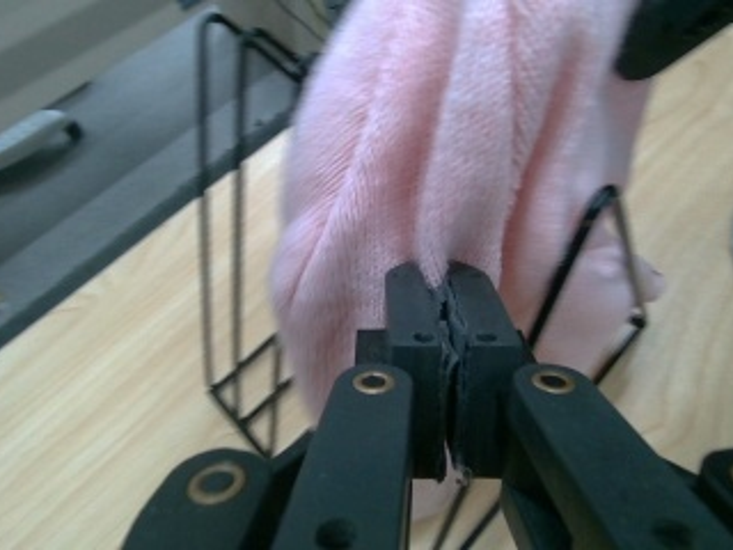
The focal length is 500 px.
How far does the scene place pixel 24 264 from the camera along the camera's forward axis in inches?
50.73

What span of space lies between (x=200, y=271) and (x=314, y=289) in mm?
258

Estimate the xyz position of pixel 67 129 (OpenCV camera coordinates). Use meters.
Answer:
(-0.933, -0.455, 1.560)

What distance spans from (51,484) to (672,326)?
1.142 feet

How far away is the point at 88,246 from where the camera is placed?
1.279m

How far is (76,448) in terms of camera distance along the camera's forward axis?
287 mm

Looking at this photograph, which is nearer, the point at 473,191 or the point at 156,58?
the point at 473,191

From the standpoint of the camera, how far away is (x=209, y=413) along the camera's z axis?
0.282 meters

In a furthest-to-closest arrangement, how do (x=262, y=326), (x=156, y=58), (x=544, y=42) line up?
(x=156, y=58)
(x=262, y=326)
(x=544, y=42)

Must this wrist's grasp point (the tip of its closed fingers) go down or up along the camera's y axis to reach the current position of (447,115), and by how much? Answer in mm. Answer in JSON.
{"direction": "up", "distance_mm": 37}

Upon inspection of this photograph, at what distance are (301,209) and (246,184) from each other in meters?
0.293

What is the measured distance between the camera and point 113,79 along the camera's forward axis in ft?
5.827

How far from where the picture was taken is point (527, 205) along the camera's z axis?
11.2 centimetres

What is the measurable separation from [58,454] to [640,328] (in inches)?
13.07

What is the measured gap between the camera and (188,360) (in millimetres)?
307

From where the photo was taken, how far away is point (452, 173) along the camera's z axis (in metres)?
0.098

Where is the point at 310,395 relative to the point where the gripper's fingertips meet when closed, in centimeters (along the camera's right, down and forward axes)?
(-2.9, 2.7, 2.8)

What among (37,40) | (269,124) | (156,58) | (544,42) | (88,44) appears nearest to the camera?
(544,42)

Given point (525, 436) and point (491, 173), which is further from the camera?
point (491, 173)

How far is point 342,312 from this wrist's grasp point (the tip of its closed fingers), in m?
0.021

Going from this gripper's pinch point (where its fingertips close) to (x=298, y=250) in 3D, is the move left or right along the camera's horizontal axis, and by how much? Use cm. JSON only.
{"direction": "left", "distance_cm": 2.9}

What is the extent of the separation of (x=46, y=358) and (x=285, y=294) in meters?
0.288

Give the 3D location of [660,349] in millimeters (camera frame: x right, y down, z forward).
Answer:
(153, 39, 252)

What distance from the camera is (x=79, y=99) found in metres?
1.733

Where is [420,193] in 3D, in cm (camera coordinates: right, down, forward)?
(1.2, -1.7, 10.5)

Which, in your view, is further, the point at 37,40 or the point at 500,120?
the point at 37,40

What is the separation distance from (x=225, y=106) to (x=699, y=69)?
1.402 metres
